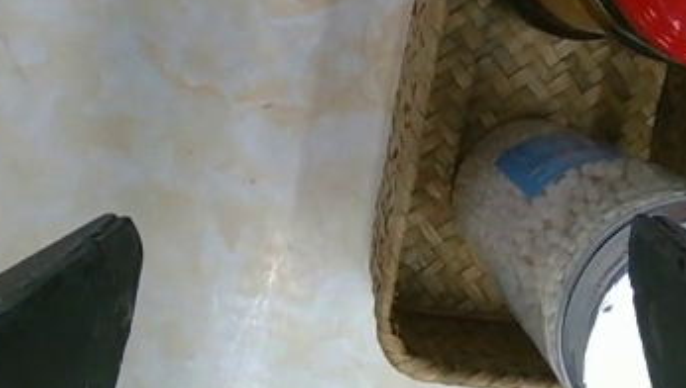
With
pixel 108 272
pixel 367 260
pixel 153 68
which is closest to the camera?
pixel 108 272

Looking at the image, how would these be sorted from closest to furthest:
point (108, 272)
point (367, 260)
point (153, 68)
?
point (108, 272) < point (153, 68) < point (367, 260)

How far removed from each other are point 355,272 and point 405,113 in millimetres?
81

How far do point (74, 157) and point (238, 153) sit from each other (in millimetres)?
59

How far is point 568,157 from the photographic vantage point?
0.24 m

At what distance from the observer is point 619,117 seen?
0.32m

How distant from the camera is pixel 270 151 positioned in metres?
0.32

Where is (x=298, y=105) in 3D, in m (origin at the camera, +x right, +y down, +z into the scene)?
(-0.016, -0.033, 0.313)

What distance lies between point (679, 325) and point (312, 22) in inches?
8.21

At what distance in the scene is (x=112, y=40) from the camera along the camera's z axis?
30.5 cm

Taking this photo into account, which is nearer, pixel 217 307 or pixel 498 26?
pixel 498 26

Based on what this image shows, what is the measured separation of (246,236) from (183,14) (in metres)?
0.09

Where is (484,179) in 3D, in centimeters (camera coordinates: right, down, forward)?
(4.7, -0.5, 28.1)

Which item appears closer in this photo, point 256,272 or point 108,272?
point 108,272

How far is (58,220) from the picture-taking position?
31.9cm

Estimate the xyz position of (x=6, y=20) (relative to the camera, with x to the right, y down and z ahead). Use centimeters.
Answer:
(-11.8, -6.1, 30.1)

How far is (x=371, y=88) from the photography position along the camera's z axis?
0.31 meters

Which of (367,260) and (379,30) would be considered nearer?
(379,30)

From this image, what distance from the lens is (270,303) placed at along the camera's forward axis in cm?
33.1

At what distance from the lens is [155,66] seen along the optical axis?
0.31m

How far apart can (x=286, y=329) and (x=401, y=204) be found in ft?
0.31

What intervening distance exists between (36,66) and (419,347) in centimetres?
16.6

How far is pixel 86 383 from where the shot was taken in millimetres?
127
